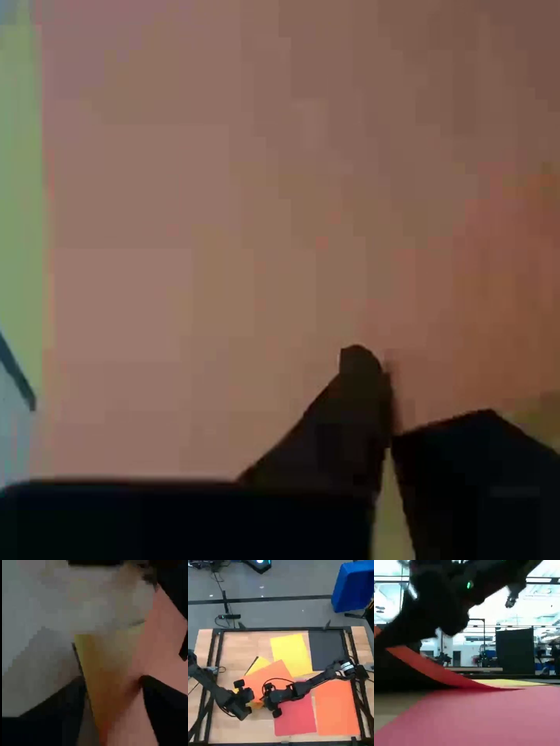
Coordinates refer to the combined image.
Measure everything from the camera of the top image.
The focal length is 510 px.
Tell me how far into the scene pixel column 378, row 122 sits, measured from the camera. 11 centimetres.
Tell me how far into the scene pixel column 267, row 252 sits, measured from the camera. 13 centimetres.
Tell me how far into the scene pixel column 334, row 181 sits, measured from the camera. 12 centimetres.
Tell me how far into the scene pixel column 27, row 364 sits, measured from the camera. 21 centimetres.
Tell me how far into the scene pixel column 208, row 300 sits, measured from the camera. 14 centimetres.
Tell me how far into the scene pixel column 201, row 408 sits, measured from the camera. 14 centimetres.
